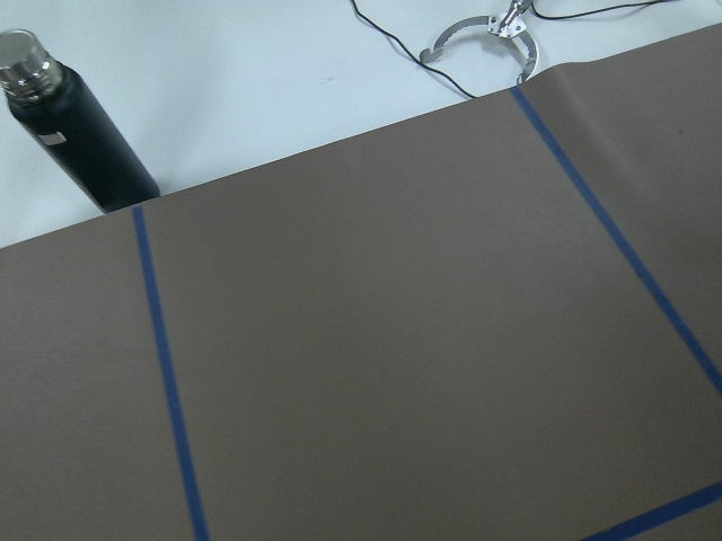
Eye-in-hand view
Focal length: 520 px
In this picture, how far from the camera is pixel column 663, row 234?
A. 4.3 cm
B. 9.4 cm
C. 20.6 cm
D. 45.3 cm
D
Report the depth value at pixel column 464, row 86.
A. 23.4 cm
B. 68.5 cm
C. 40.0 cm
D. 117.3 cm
B
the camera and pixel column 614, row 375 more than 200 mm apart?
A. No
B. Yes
B
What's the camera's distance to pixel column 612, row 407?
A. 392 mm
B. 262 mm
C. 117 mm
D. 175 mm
A
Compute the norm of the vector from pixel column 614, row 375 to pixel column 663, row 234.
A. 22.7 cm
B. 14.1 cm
B
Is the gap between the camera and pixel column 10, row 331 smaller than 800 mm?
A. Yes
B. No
A
